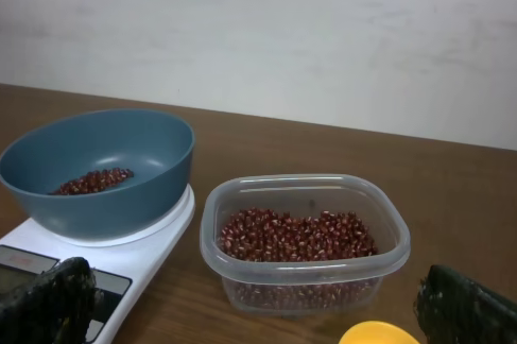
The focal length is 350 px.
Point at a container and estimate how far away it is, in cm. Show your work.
Location: (296, 289)
Edge pixels: (201, 244), (409, 244)
Size in the image = 409 - 201 = 208 px
Physical size ≈ 15.1 cm
Distance = focal length × physical size / size in the image = 350 × 15.1 / 208 = 25.4 cm
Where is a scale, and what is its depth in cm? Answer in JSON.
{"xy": [126, 258], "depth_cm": 30.0}
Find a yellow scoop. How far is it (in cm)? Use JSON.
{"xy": [376, 328], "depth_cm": 23.3}
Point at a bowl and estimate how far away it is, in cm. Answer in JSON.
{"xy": [138, 140], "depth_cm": 39.7}
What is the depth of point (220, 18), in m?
0.586
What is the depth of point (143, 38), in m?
0.642
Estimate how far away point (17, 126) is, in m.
0.579
